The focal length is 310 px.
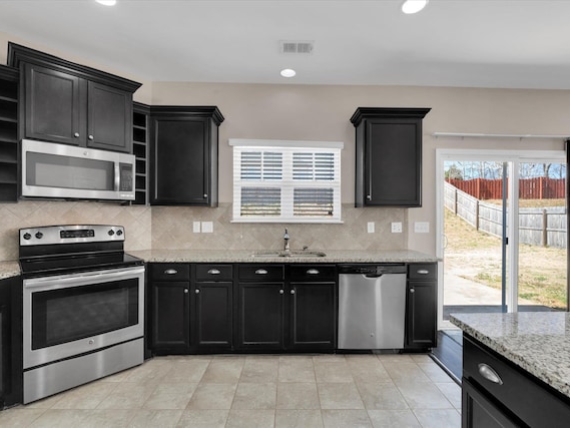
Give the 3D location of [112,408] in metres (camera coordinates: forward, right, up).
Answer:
(2.19, -1.20, -1.35)

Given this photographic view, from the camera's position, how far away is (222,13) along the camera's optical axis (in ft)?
7.97

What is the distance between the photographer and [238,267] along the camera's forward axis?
296 centimetres

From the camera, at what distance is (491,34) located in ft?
8.70

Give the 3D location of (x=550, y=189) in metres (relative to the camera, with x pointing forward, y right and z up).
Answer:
(3.73, 3.19, 0.29)

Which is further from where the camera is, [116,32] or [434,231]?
[434,231]

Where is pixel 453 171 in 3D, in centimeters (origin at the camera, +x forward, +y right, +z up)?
(375, 202, 50)

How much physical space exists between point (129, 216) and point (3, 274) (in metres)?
1.40

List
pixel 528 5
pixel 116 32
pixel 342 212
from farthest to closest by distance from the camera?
pixel 342 212, pixel 116 32, pixel 528 5

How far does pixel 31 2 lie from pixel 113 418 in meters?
3.04

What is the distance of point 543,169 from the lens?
12.2 ft

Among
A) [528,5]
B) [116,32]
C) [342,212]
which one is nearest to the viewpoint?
[528,5]

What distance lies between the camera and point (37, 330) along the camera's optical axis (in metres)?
2.25

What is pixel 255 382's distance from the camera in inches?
99.6

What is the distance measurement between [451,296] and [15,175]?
4.61 m

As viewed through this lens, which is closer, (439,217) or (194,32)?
(194,32)

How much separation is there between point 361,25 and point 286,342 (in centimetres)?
285

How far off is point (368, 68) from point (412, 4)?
3.36 ft

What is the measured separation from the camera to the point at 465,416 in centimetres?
122

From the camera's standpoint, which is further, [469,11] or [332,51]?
[332,51]

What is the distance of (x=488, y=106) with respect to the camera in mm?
3705

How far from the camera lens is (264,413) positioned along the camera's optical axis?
2.14 meters

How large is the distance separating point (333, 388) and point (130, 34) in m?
3.39
